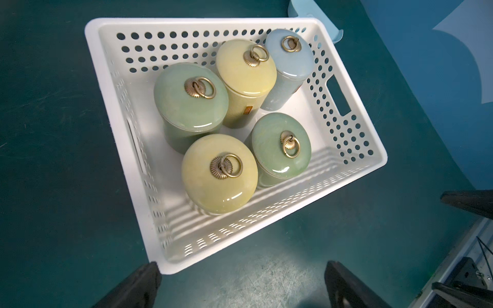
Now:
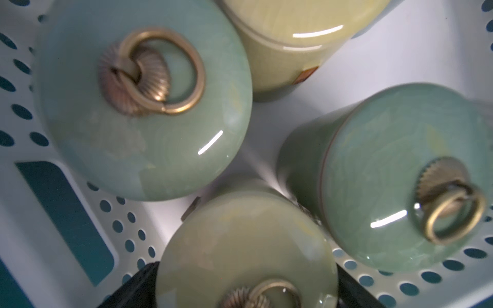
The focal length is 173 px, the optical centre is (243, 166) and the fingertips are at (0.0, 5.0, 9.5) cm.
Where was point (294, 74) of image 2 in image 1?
[244, 108]
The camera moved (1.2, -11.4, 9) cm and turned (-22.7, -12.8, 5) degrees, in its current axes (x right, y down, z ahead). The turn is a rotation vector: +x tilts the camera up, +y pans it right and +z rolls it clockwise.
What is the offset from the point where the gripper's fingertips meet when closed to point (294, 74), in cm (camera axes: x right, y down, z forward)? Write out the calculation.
In image 1: (244, 108)
Lens distortion: small, but non-square pixels can throw off triangulation
Estimated depth ≈ 8.9 cm
Right of the camera ≈ 2.6 cm
Down from the camera ≈ -4.5 cm
Offset = (right, down, depth) - fingertips = (2.6, -4.5, 8.9) - (0.0, 5.0, 9.5) = (2.6, -9.5, -0.6) cm
Between the fingers? no
